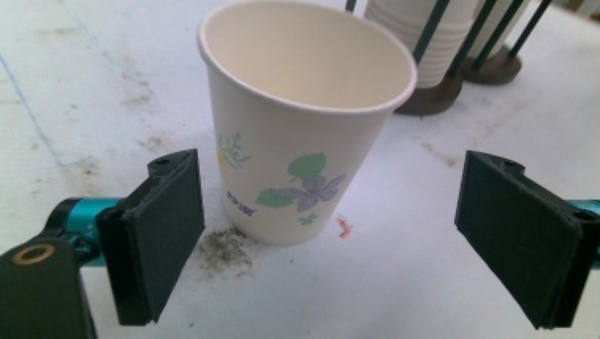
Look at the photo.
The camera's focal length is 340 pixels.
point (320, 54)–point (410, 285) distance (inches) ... 4.2
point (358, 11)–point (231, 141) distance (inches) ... 12.1
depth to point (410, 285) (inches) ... 5.8
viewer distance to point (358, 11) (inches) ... 14.2
